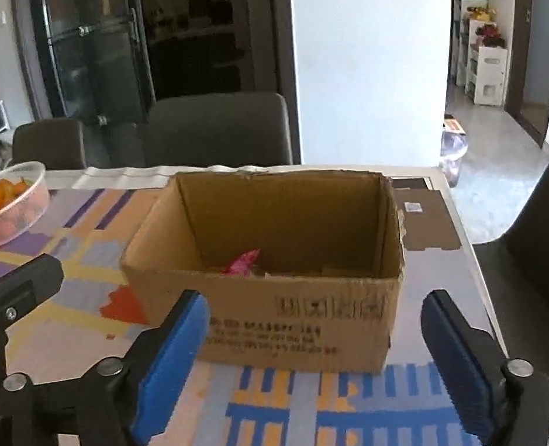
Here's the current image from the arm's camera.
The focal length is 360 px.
Of the point at 290,91 and the point at 393,303, the one with the larger depth is the point at 290,91.
Of the point at 515,79 and the point at 249,148, the shallower in depth is the point at 249,148.
A string stretched from the point at 393,303 to the point at 421,75 would measure 1.24 m.
The picture puts the point at 501,42 at a depth of 2.63 m.
The camera sees the point at 243,175 at a depth of 0.38 m.
The picture puts the point at 421,75 at a depth of 1.22 m.
The estimated distance from the point at 243,175 to the point at 501,42 is 3.55 m.
